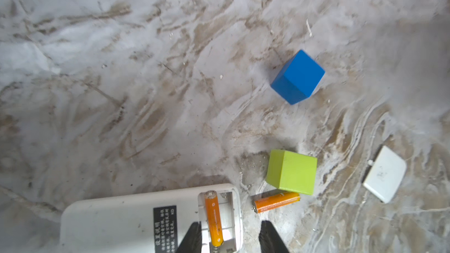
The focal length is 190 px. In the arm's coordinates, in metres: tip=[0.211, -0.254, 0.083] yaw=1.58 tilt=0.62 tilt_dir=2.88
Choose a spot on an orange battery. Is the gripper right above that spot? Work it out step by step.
Orange battery: at (211, 195)
Spot straight below the gripper: (215, 205)
Gap right in the image ≈ -0.004 m
Gap up in the image ≈ 0.006 m
Image right, in the arm's axes = (cos(yaw), sin(yaw)) = (cos(1.58), sin(1.58)) = (-0.009, 1.000)
Image up, in the arm's axes = (-sin(yaw), cos(yaw)) = (-1.000, -0.009)
Move = gap right × image right + gap up × image up = -0.004 × (-0.009, 1.000) + 0.006 × (-1.000, -0.009) = (-0.006, -0.004) m
Goal = tip + move = (0.211, -0.254) + (-0.006, -0.004) = (0.205, -0.258) m
Length of the move = √((-0.006)² + (-0.004)²) = 0.007 m
Lined up (within 0.02 m)? 0.007 < 0.02, so yes
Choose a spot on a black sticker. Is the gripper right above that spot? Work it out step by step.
Black sticker: at (165, 214)
Spot straight below the gripper: (215, 205)
Gap right in the image ≈ -0.038 m
Gap up in the image ≈ -0.005 m
Image right, in the arm's axes = (cos(yaw), sin(yaw)) = (cos(1.58), sin(1.58)) = (-0.009, 1.000)
Image up, in the arm's axes = (-sin(yaw), cos(yaw)) = (-1.000, -0.009)
Move = gap right × image right + gap up × image up = -0.038 × (-0.009, 1.000) + (-0.005) × (-1.000, -0.009) = (0.005, -0.038) m
Goal = tip + move = (0.211, -0.254) + (0.005, -0.038) = (0.216, -0.292) m
Length of the move = √(0.005² + (-0.038)²) = 0.038 m
Lined up (within 0.02 m)? 0.038 ≥ 0.02, so no
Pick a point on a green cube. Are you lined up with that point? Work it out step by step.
Green cube: at (292, 168)
Spot straight below the gripper: (215, 205)
Gap right in the image ≈ 0.061 m
Gap up in the image ≈ 0.026 m
Image right, in the arm's axes = (cos(yaw), sin(yaw)) = (cos(1.58), sin(1.58)) = (-0.009, 1.000)
Image up, in the arm's axes = (-sin(yaw), cos(yaw)) = (-1.000, -0.009)
Move = gap right × image right + gap up × image up = 0.061 × (-0.009, 1.000) + 0.026 × (-1.000, -0.009) = (-0.027, 0.061) m
Goal = tip + move = (0.211, -0.254) + (-0.027, 0.061) = (0.184, -0.193) m
Length of the move = √((-0.027)² + 0.061²) = 0.067 m
Lined up (within 0.02 m)? 0.067 ≥ 0.02, so no
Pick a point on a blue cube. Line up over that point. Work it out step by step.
Blue cube: at (298, 79)
Spot straight below the gripper: (215, 205)
Gap right in the image ≈ 0.069 m
Gap up in the image ≈ 0.096 m
Image right, in the arm's axes = (cos(yaw), sin(yaw)) = (cos(1.58), sin(1.58)) = (-0.009, 1.000)
Image up, in the arm's axes = (-sin(yaw), cos(yaw)) = (-1.000, -0.009)
Move = gap right × image right + gap up × image up = 0.069 × (-0.009, 1.000) + 0.096 × (-1.000, -0.009) = (-0.097, 0.068) m
Goal = tip + move = (0.211, -0.254) + (-0.097, 0.068) = (0.114, -0.186) m
Length of the move = √((-0.097)² + 0.068²) = 0.118 m
Lined up already (within 0.02 m)? 0.118 ≥ 0.02, so no
